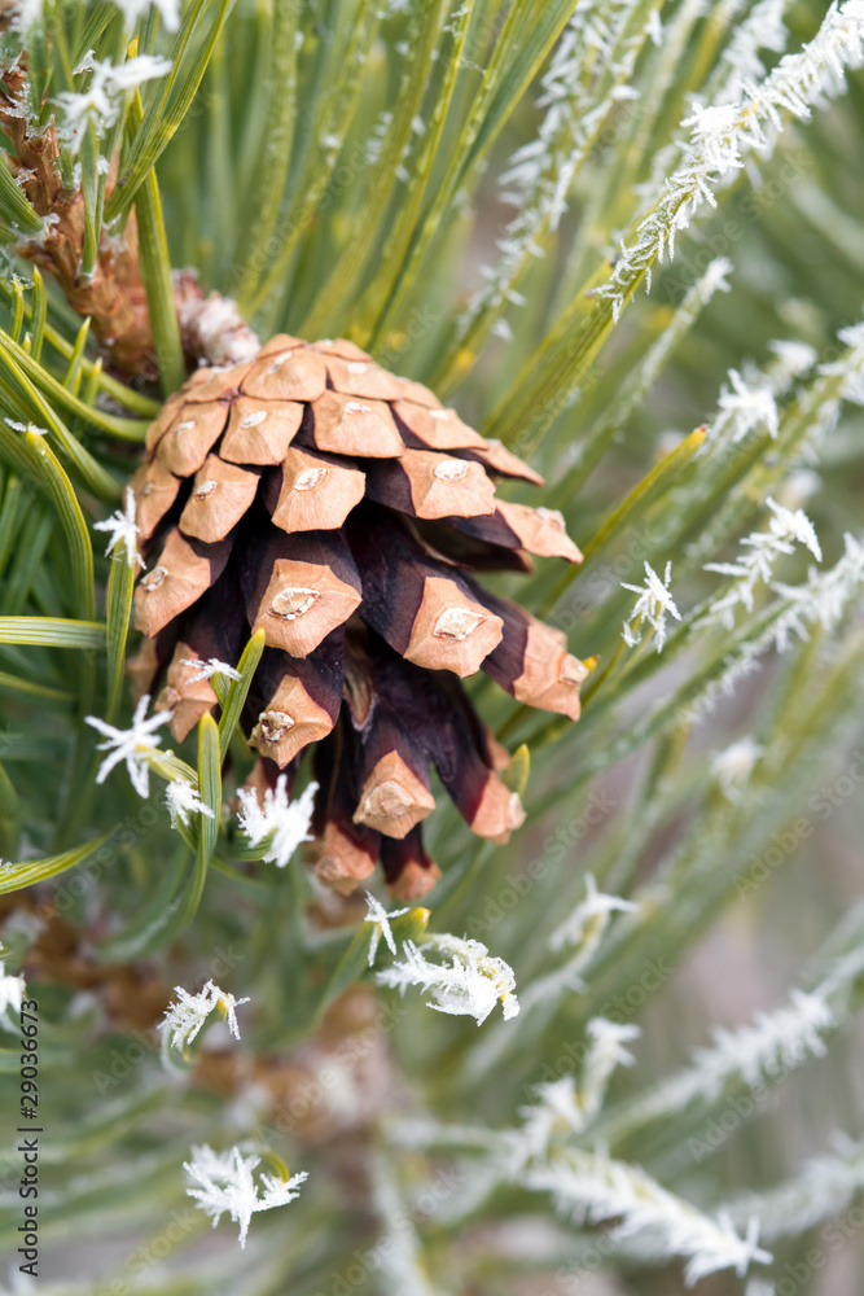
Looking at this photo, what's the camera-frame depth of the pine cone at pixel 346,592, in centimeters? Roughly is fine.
11 centimeters
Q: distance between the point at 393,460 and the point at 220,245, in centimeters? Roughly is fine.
5 centimeters
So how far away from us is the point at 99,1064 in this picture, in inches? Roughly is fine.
6 inches
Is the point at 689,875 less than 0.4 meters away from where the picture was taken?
Yes
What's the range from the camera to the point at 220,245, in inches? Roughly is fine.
6 inches
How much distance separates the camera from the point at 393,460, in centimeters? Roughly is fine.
12 centimeters
